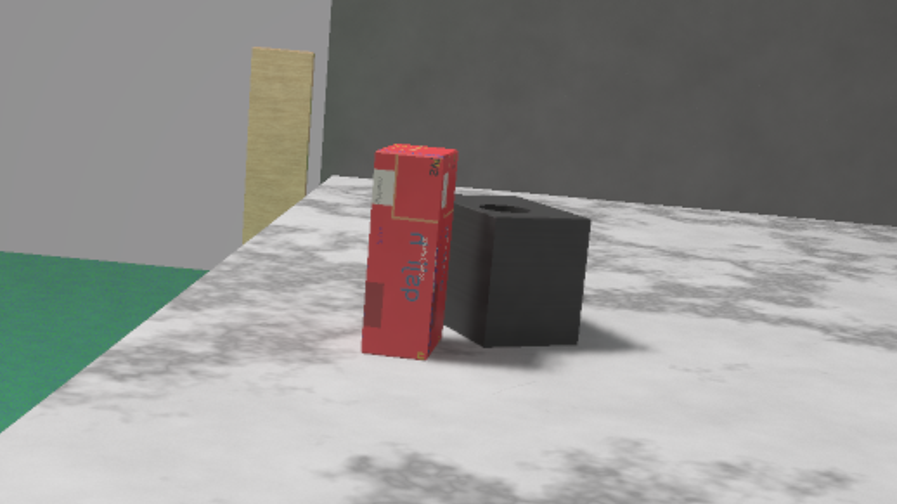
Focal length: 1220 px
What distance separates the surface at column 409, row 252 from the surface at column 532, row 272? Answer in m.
0.070
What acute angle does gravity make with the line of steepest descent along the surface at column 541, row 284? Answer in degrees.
0
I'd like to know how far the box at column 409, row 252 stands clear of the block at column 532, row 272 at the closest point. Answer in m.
0.013
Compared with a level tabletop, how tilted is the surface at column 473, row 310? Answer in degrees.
90
